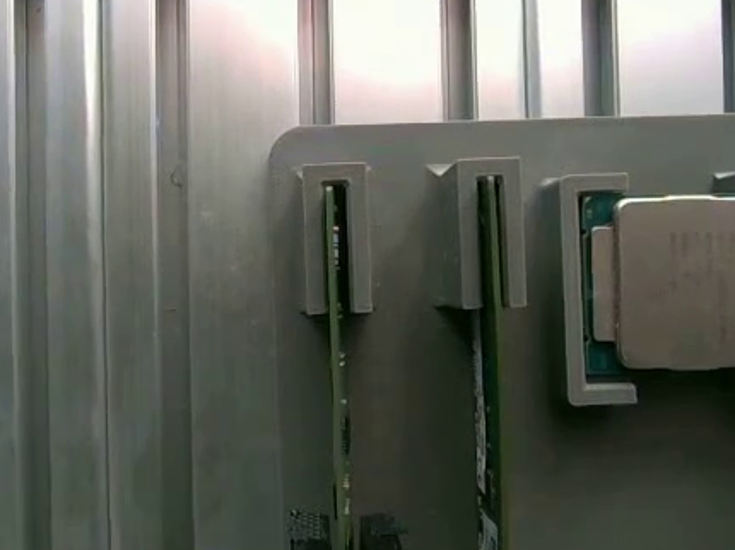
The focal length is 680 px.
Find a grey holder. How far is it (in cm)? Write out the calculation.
Pixel: (458, 195)
Endpoints: (475, 159), (481, 306)
Size in the image = √((481 − 475)² + (306 − 159)²) = 147 px
Actual size ≈ 3.5 cm
Depth = focal length × actual size ÷ size in the image = 680 × 3.5 ÷ 147 = 16.2 cm
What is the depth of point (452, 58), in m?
0.192
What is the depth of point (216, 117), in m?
0.186
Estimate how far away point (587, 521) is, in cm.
17.9
